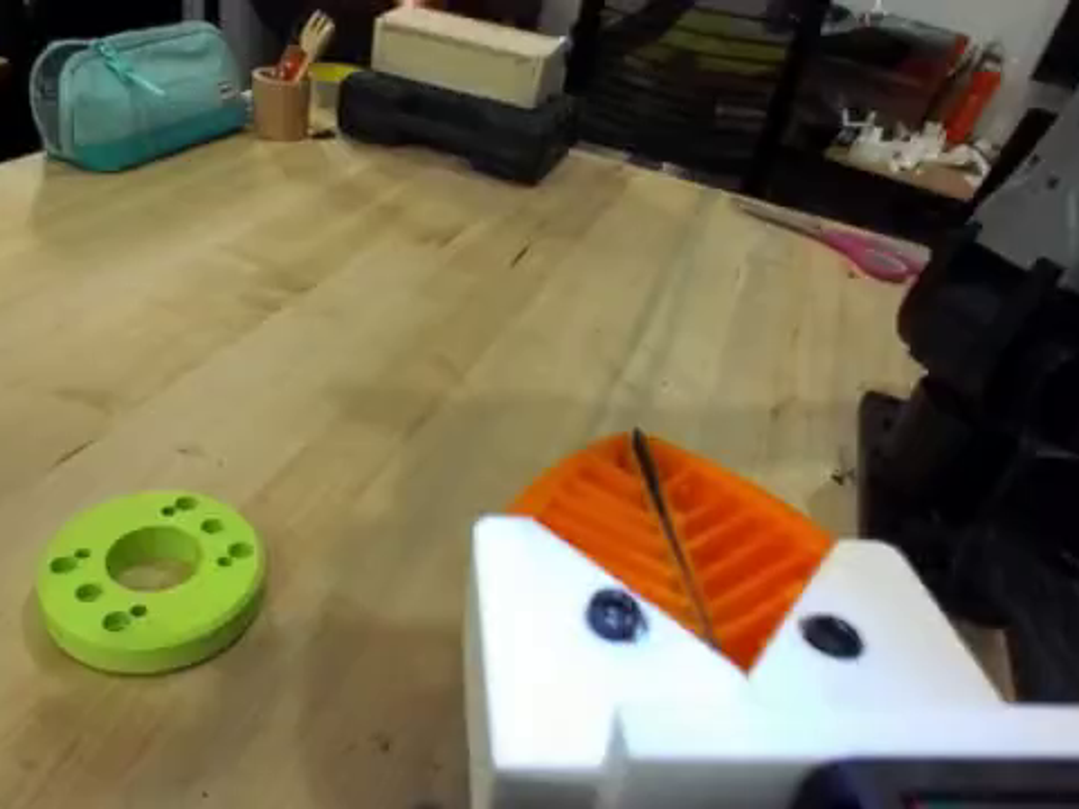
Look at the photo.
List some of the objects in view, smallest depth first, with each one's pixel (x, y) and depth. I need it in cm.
- lime green plastic disc: [144, 583]; 35.4 cm
- teal pencil case: [127, 100]; 70.6 cm
- pink scissors: [880, 259]; 81.6 cm
- wooden cup: [279, 106]; 83.1 cm
- black case: [495, 138]; 84.4 cm
- wooden utensil: [318, 32]; 84.4 cm
- beige box: [464, 55]; 86.6 cm

